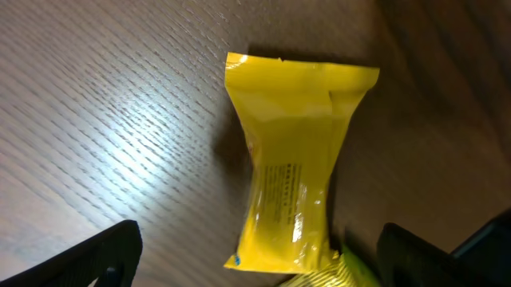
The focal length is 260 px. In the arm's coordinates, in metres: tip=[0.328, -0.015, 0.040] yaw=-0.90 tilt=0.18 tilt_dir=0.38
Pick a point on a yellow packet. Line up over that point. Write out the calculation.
Yellow packet: pixel (295, 98)
Where the gripper would land: (252, 199)
Offset right in the image ≈ 0.019 m
Offset up in the image ≈ 0.046 m
Image right, in the arm's axes = (cos(yaw), sin(yaw)) = (cos(-0.90), sin(-0.90)) = (0.622, -0.783)
Image up, in the arm's axes = (-sin(yaw), cos(yaw)) = (0.783, 0.622)
Move = offset right · image right + offset up · image up = 0.019 · (0.622, -0.783) + 0.046 · (0.783, 0.622) = (0.048, 0.014) m
Goal = tip + move = (0.328, -0.015) + (0.048, 0.014) = (0.376, -0.001) m
Length of the move = √(0.048² + 0.014²) = 0.050 m
Lined up before moving (within 0.02 m)? 0.050 ≥ 0.02, so no
